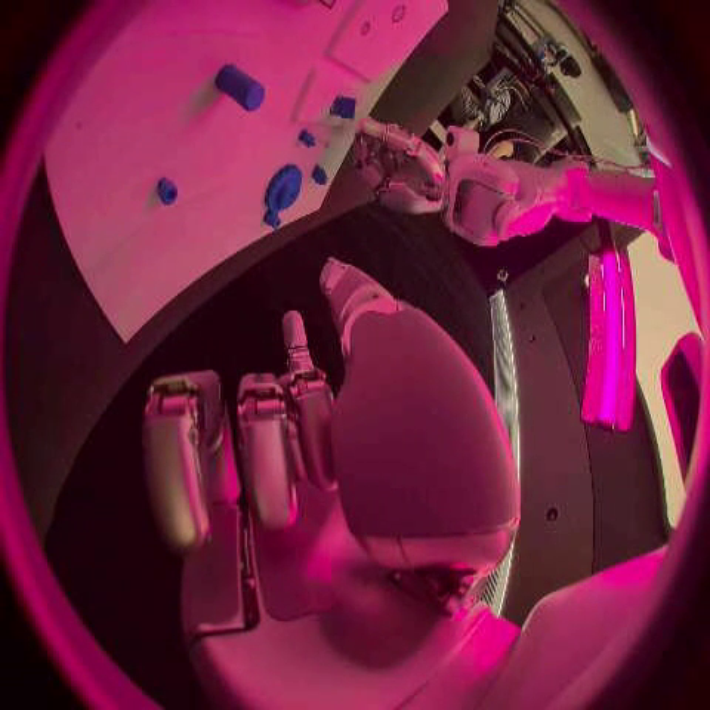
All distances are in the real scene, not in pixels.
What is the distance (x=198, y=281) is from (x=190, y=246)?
0.271ft

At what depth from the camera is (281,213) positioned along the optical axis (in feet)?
0.93

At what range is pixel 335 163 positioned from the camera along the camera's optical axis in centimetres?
28.9

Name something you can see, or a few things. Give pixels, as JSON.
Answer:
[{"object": "cylinder", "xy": [237, 88]}]

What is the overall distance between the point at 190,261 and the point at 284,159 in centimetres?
15.0

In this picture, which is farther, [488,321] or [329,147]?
[488,321]

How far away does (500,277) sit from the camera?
2039 millimetres

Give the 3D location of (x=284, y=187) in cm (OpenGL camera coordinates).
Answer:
(-8.4, 17.4, -21.6)

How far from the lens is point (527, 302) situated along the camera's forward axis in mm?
1620

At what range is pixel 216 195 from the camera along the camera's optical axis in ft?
0.49

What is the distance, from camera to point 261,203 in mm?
222

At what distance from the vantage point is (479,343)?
158.0 centimetres

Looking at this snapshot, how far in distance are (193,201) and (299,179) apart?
14.9 centimetres

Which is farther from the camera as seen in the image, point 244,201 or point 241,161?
point 244,201

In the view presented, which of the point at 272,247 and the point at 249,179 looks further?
the point at 272,247

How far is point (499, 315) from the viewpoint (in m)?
1.93

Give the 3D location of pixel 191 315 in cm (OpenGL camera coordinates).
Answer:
(-25.1, 5.0, -25.7)

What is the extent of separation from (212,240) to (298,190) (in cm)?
12.9
